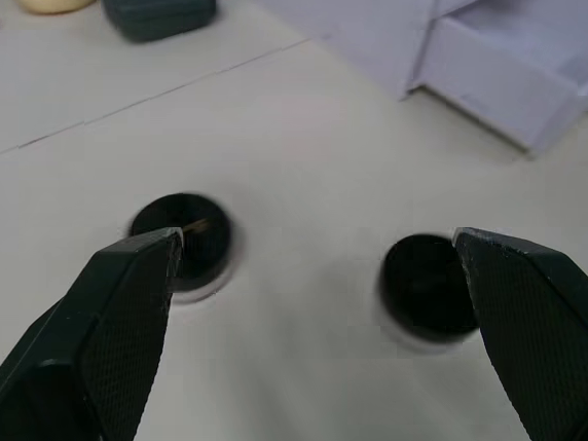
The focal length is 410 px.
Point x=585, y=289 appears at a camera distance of 6.8 cm.
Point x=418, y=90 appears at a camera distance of 33.3 cm.
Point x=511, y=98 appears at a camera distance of 26.5 cm.
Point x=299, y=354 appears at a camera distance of 19.6 cm.
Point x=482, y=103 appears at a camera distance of 28.2 cm.
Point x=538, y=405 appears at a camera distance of 7.2 cm.
